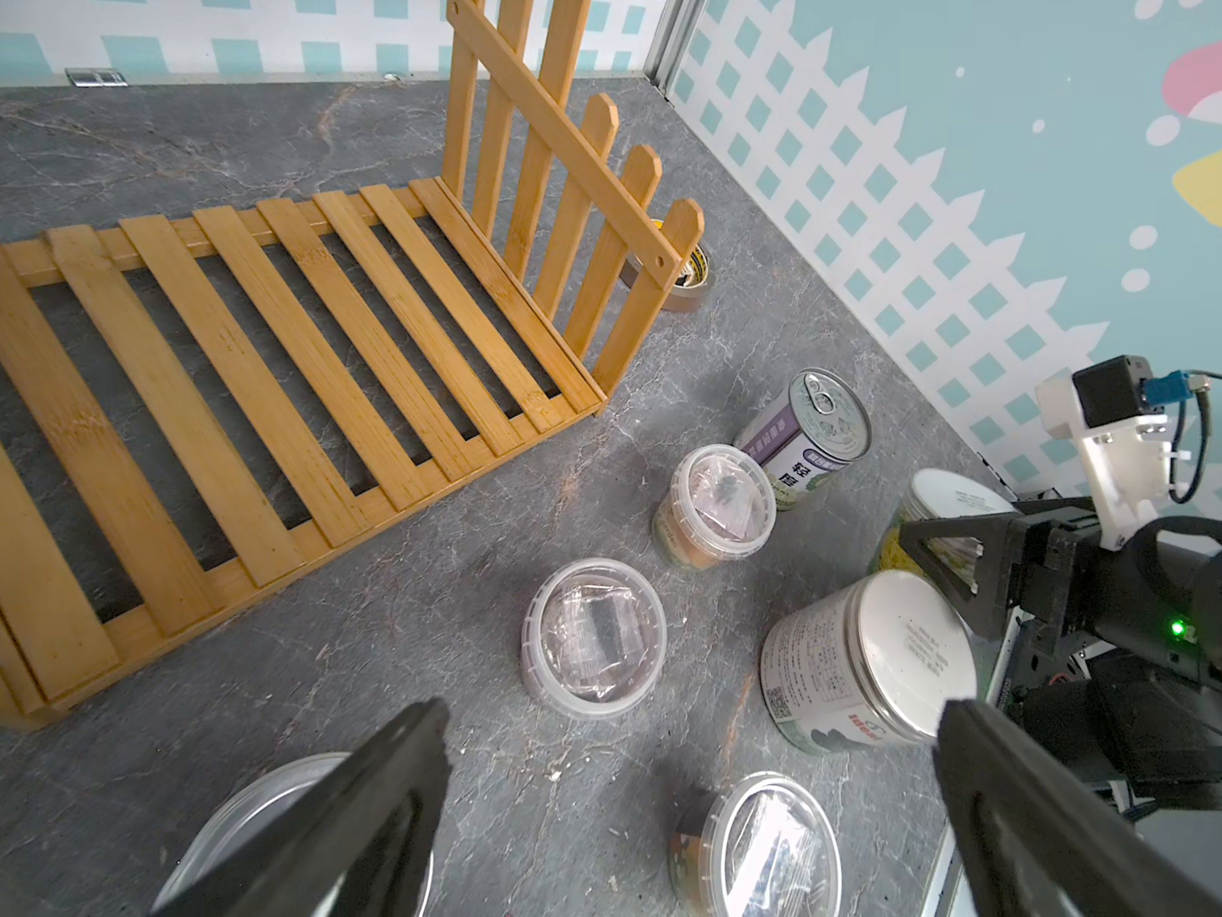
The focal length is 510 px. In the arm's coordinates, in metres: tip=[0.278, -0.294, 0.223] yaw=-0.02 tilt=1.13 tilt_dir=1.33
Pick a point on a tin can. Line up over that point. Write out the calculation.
Tin can: at (257, 795)
Spot straight below the gripper: (506, 794)
Offset right in the picture ≈ -0.090 m
Offset up in the picture ≈ -0.005 m
Picture right, in the arm's axes = (cos(yaw), sin(yaw)) = (cos(-0.02), sin(-0.02)) = (1.000, -0.020)
Picture up, in the arm's axes = (-sin(yaw), cos(yaw)) = (0.020, 1.000)
Move = offset right × picture right + offset up × picture up = -0.090 × (1.000, -0.020) + (-0.005) × (0.020, 1.000) = (-0.090, -0.003) m
Goal = tip + move = (0.278, -0.294) + (-0.090, -0.003) = (0.188, -0.297) m
Distance to move = √((-0.090)² + (-0.003)²) = 0.090 m
Lined up to begin with (within 0.02 m)? 0.090 ≥ 0.02, so no
